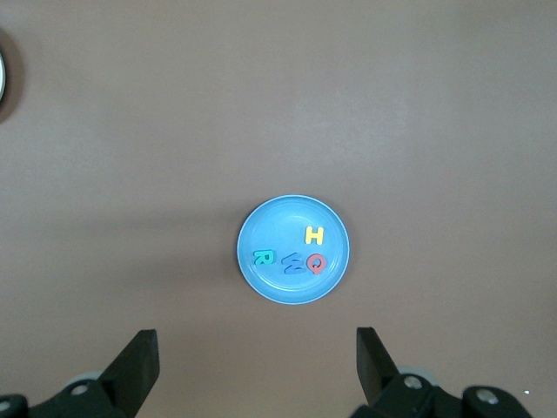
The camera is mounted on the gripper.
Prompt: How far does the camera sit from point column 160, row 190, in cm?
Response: 60.6

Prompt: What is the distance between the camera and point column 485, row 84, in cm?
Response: 57.8

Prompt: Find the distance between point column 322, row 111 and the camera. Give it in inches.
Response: 23.1

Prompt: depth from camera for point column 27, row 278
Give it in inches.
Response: 24.7

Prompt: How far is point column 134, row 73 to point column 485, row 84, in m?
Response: 0.609

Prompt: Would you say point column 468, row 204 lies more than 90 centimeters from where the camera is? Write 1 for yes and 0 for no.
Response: 0

